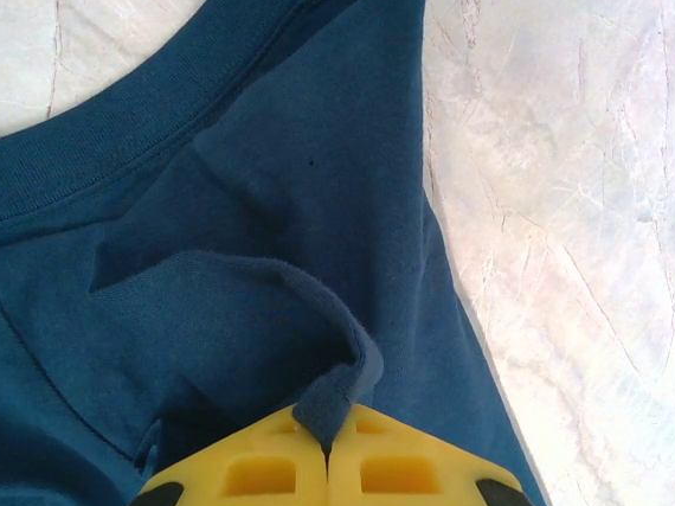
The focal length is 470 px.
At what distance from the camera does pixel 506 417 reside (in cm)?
23.1

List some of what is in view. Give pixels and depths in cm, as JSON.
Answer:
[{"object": "navy t-shirt", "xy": [188, 266], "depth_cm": 14.4}, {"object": "collar", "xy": [105, 147], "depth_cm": 14.6}]

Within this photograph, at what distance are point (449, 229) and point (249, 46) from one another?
109 millimetres

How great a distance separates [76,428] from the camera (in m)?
0.158

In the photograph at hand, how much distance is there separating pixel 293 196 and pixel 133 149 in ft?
0.178

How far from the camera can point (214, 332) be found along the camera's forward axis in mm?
147

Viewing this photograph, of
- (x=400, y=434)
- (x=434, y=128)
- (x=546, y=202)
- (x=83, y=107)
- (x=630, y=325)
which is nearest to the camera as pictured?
(x=400, y=434)

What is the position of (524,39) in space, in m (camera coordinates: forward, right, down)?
(0.195, 0.078, -0.089)

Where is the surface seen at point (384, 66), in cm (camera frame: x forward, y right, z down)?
(15.2, 1.5, -6.1)

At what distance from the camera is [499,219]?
0.691 feet

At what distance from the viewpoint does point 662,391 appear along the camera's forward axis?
0.910ft

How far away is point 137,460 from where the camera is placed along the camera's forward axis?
0.166 meters

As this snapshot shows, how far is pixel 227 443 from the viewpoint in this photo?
72 millimetres

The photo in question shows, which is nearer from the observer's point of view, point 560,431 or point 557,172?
point 557,172

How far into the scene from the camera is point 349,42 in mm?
151

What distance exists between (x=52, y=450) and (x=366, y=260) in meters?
0.128

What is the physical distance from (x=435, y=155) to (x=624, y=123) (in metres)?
0.103

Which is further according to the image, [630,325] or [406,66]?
[630,325]
